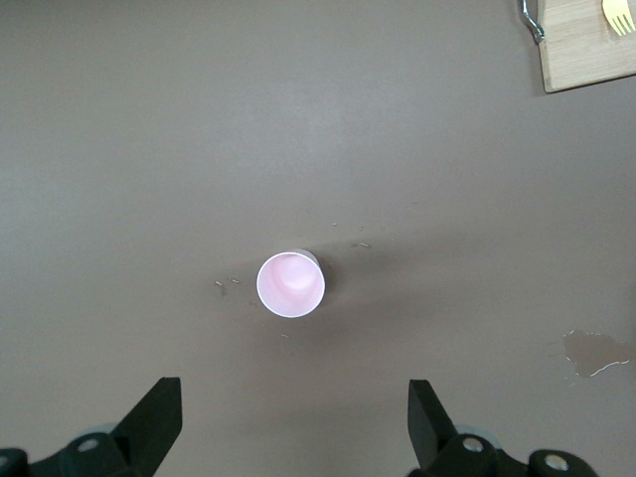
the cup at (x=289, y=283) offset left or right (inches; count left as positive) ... 1.3
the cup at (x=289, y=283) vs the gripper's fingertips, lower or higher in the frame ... higher
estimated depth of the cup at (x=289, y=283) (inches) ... 20.1
